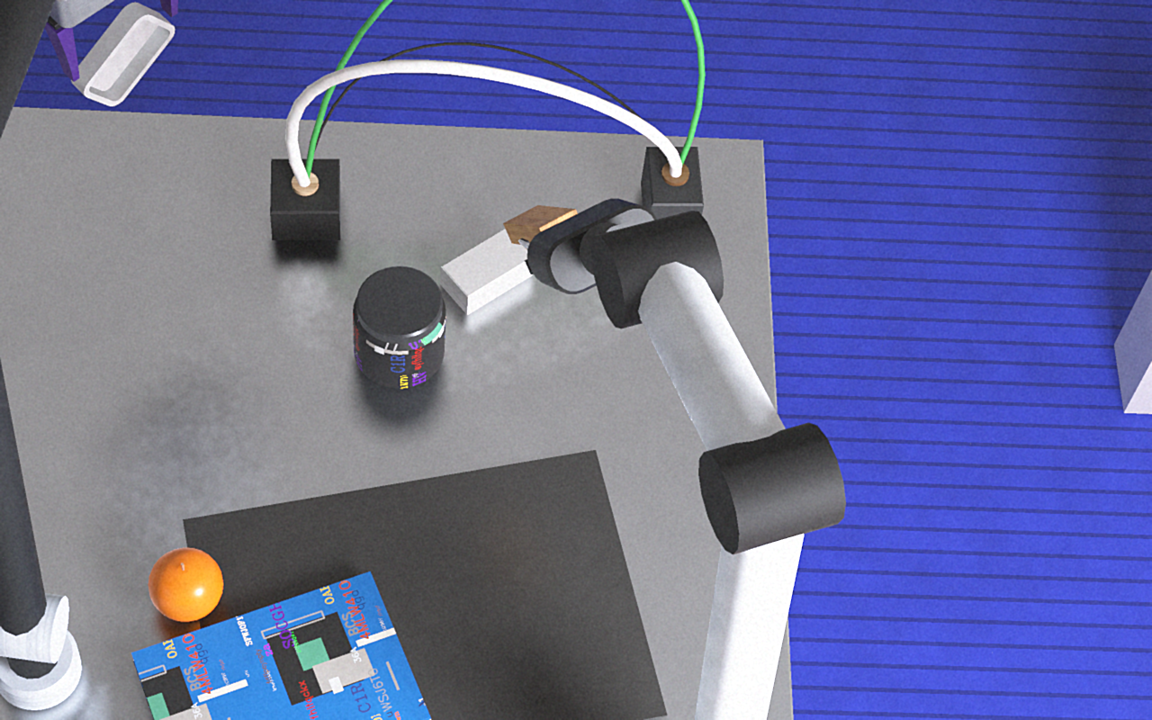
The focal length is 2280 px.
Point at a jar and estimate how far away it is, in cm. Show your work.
Location: (399, 327)
Edge pixels: (399, 266), (399, 388)
Size in the image = 388 − 266 = 122 px
Physical size ≈ 11.9 cm
Depth = focal length × physical size ÷ size in the image = 2280 × 11.9 ÷ 122 = 222.4 cm
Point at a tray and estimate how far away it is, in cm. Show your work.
Location: (123, 54)
Edge pixels: (89, 97), (156, 12)
Size in the image = √((156 − 89)² + (97 − 12)²) = 108 px
Physical size ≈ 10.0 cm
Depth = focal length × physical size ÷ size in the image = 2280 × 10.0 ÷ 108 = 211.1 cm
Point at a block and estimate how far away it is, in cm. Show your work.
Location: (484, 272)
Edge pixels: (472, 248), (500, 294)
Size in the image = √((500 − 472)² + (294 − 248)²) = 54 px
Physical size ≈ 5.3 cm
Depth = focal length × physical size ÷ size in the image = 2280 × 5.3 ÷ 54 = 223.8 cm
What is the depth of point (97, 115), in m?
2.383
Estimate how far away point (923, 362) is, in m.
3.320
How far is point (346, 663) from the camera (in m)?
2.053
